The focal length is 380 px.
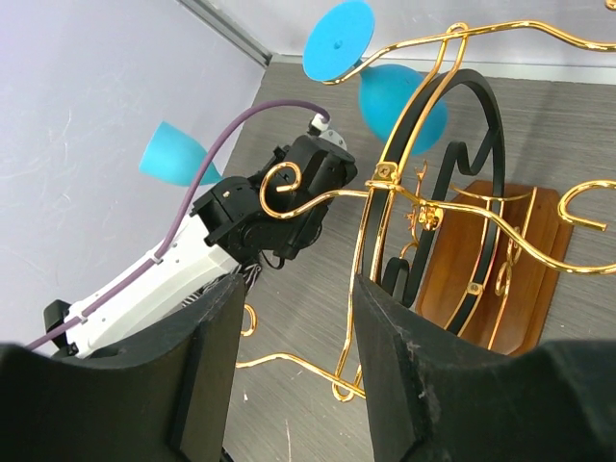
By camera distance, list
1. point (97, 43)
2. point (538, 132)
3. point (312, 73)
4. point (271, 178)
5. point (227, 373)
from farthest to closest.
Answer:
point (97, 43), point (538, 132), point (271, 178), point (312, 73), point (227, 373)

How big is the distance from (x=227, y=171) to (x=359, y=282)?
740 millimetres

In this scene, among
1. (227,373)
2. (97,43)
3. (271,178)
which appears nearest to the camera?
(227,373)

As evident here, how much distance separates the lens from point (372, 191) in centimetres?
23.5

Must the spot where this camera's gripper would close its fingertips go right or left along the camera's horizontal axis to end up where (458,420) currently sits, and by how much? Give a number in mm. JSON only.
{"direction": "right", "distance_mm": 25}

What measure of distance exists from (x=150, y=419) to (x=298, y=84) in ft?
2.482

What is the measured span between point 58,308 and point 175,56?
1.812 ft

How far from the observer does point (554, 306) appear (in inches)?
15.81

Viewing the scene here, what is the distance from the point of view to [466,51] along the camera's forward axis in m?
0.519

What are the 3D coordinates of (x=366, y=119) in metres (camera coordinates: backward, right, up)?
(-0.410, 0.069, 0.125)

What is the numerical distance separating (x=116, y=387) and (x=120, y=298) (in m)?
0.366

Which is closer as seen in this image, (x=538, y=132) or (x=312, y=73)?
(x=312, y=73)

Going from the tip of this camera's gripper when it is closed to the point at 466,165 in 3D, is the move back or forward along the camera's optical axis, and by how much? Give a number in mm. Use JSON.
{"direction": "forward", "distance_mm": 172}

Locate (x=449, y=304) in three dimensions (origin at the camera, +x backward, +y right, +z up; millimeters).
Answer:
(-455, 176, -84)

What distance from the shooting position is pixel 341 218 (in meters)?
0.608

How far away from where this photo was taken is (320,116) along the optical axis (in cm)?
48.9

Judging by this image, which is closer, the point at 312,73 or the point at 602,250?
the point at 312,73

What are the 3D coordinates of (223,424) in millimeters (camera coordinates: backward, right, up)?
(-112, -24, -57)

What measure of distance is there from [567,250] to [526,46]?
10.04 inches

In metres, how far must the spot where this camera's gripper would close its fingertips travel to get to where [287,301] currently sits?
0.500

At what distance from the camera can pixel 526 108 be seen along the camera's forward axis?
46.4 centimetres

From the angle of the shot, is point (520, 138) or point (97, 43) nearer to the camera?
point (520, 138)

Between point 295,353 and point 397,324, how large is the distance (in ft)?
1.779

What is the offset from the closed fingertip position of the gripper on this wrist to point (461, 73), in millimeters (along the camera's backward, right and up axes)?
(-129, 120, 138)

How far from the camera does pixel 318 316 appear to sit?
59.3cm

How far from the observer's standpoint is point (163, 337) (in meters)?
0.083

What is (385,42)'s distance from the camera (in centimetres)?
58.8
